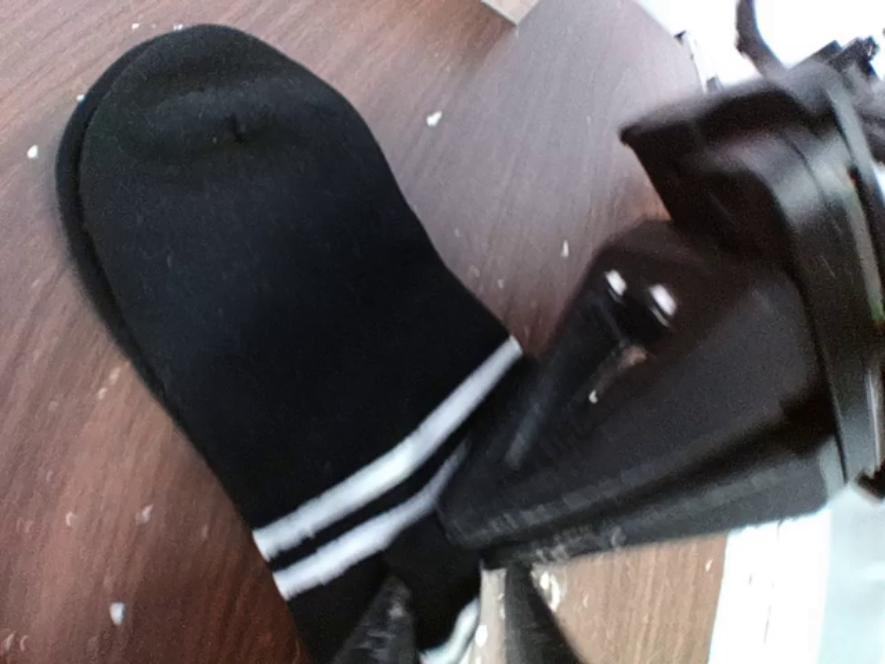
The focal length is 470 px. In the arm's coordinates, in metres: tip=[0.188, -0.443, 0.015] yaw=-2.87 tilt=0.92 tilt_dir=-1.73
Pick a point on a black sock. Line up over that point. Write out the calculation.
Black sock: at (263, 270)
Going straight down, the gripper lands at: (454, 581)
Error right in the image ≈ -0.049 m
Error up in the image ≈ 0.065 m
Image right, in the arm's axes = (cos(yaw), sin(yaw)) = (cos(-2.87), sin(-2.87)) = (-0.963, -0.268)
Image up, in the arm's axes = (-sin(yaw), cos(yaw)) = (0.268, -0.963)
Move = error right × image right + error up × image up = -0.049 × (-0.963, -0.268) + 0.065 × (0.268, -0.963) = (0.065, -0.049) m
Goal = tip + move = (0.188, -0.443) + (0.065, -0.049) = (0.253, -0.492) m
Distance to move = √(0.065² + (-0.049)²) = 0.081 m
Already lined up (within 0.02 m)? 0.081 ≥ 0.02, so no
